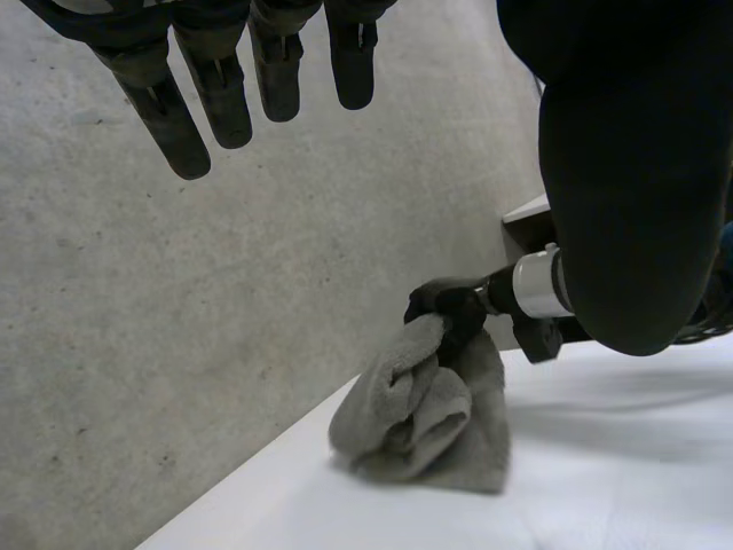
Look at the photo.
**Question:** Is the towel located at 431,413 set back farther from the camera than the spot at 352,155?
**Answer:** No.

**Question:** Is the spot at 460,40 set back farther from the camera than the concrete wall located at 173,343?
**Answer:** Yes.

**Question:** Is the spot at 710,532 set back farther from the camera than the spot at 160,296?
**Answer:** No.

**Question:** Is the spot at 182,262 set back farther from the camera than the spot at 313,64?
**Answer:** No.

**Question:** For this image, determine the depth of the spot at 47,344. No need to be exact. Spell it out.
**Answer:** Fifty-five centimetres.

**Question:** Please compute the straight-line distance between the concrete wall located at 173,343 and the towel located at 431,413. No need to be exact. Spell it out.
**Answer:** Forty-two centimetres.

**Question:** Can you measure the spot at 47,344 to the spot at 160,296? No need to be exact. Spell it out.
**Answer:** Sixteen centimetres.

